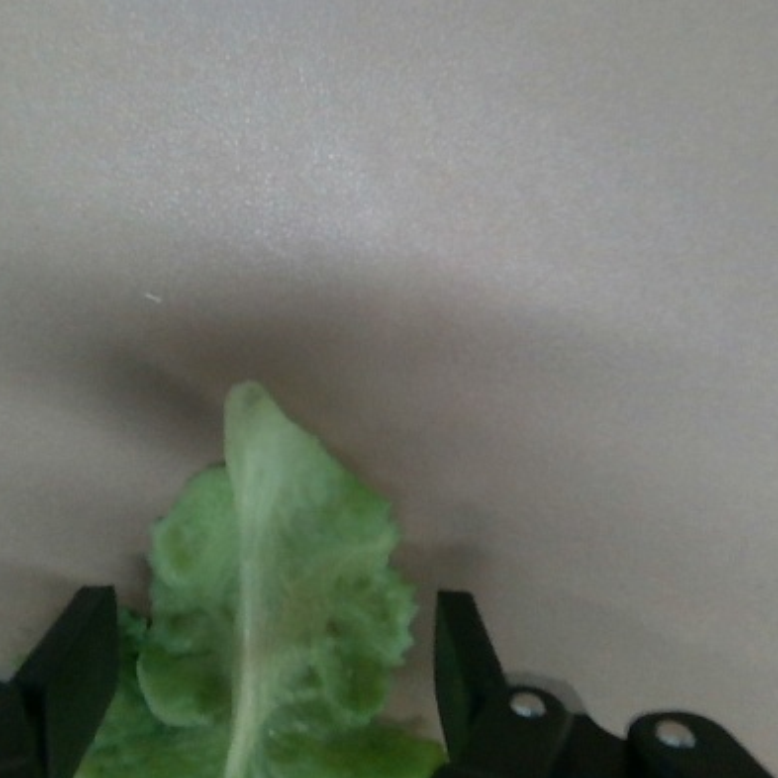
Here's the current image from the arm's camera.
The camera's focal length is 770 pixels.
1. How far would the fingers have to move in a straight line to touch the lettuce leaf?
about 0.7 centimetres
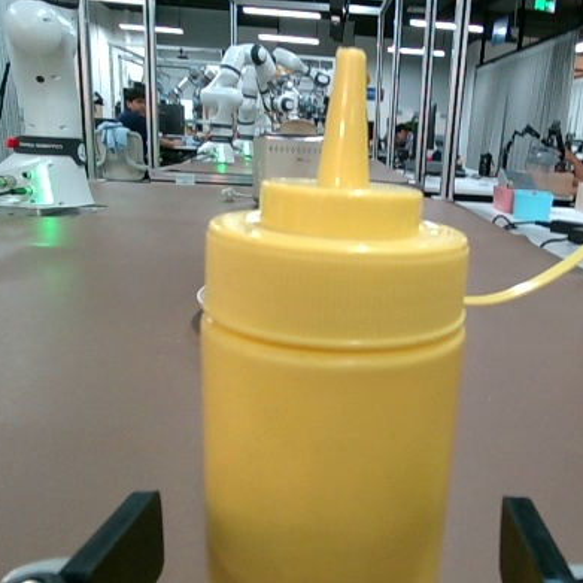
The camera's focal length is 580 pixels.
2. How far would the fingers have to move in a straight line to touch the bottle located at 333,312?
about 7.4 centimetres
